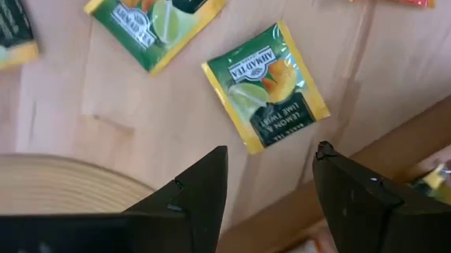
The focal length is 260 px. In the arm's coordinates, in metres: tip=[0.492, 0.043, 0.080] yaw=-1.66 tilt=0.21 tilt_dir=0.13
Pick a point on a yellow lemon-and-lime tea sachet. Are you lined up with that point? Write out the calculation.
Yellow lemon-and-lime tea sachet: at (18, 45)
Going straight down, the gripper lands at: (270, 124)
Gap right in the picture ~ -0.179 m
Gap up in the picture ~ 0.057 m
Picture right, in the arm's axes = (cos(yaw), sin(yaw)) = (cos(-1.66), sin(-1.66)) = (-0.089, -0.996)
Picture up, in the arm's axes = (-sin(yaw), cos(yaw)) = (0.996, -0.089)
Move = gap right * picture right + gap up * picture up = -0.179 * (-0.089, -0.996) + 0.057 * (0.996, -0.089) = (0.073, 0.173) m
Goal = tip + move = (0.492, 0.043) + (0.073, 0.173) = (0.565, 0.216) m
Length of the move = sqrt(0.073**2 + 0.173**2) = 0.188 m
Lined up (within 0.02 m)? 0.188 >= 0.02, so no
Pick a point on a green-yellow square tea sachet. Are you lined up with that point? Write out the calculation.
Green-yellow square tea sachet: at (260, 78)
Going straight down, the gripper lands at: (270, 124)
Gap right in the picture ~ -0.008 m
Gap up in the picture ~ 0.034 m
Picture right, in the arm's axes = (cos(yaw), sin(yaw)) = (cos(-1.66), sin(-1.66)) = (-0.089, -0.996)
Picture up, in the arm's axes = (-sin(yaw), cos(yaw)) = (0.996, -0.089)
Move = gap right * picture right + gap up * picture up = -0.008 * (-0.089, -0.996) + 0.034 * (0.996, -0.089) = (0.035, 0.005) m
Goal = tip + move = (0.492, 0.043) + (0.035, 0.005) = (0.527, 0.048) m
Length of the move = sqrt(0.035**2 + 0.005**2) = 0.035 m
Lined up (within 0.02 m)? 0.035 >= 0.02, so no
